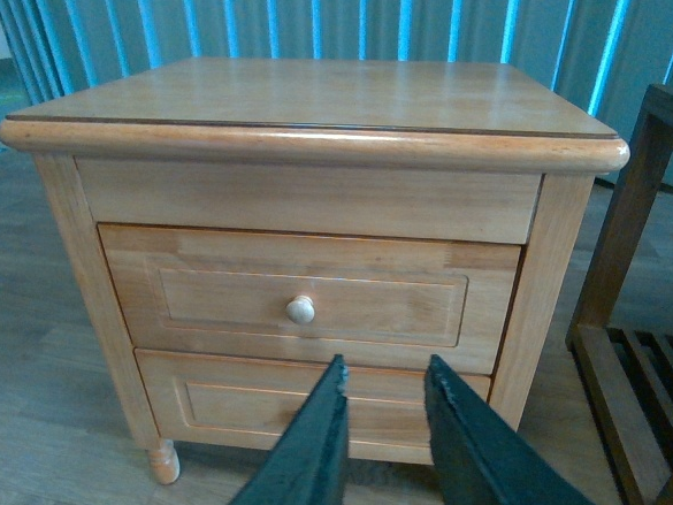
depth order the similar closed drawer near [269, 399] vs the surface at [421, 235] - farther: the similar closed drawer near [269, 399]
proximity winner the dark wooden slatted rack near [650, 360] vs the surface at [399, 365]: the surface at [399, 365]
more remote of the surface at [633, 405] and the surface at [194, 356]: the surface at [633, 405]
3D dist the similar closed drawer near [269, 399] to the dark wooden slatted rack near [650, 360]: 68 centimetres
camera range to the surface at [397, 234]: 38 centimetres
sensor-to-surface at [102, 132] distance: 35 centimetres
